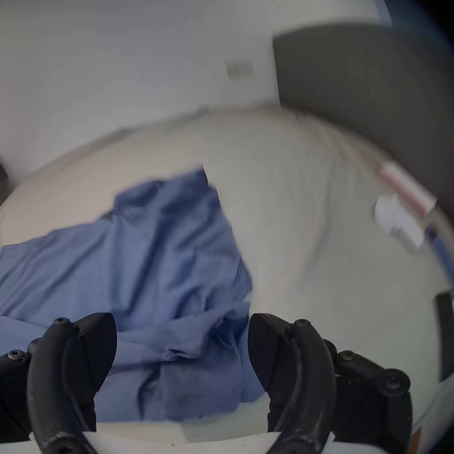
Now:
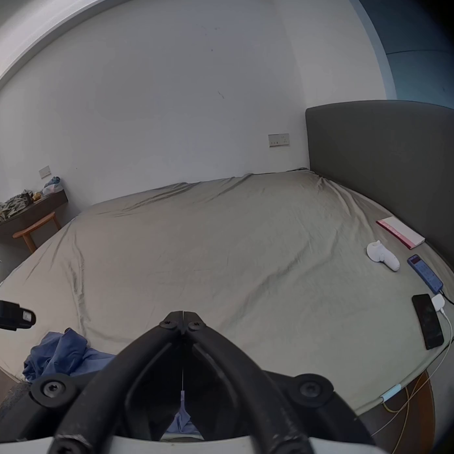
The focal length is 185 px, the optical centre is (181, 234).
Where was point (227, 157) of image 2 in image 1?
[175, 91]
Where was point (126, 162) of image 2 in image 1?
[57, 116]
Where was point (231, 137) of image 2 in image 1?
[178, 67]
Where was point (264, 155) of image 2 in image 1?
[221, 86]
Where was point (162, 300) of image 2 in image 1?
[54, 304]
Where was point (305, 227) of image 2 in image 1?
[277, 166]
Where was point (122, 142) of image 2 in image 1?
[50, 95]
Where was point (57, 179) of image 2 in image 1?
out of view
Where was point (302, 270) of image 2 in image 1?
[273, 243]
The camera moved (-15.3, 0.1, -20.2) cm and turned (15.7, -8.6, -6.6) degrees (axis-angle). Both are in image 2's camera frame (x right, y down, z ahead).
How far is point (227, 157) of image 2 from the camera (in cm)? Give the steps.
In image 1: (175, 91)
Lens distortion: too large to triangulate
Estimated depth ≈ 133.1 cm
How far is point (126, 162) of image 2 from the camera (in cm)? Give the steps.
In image 1: (57, 116)
Lens distortion: too large to triangulate
Estimated depth ≈ 144.1 cm
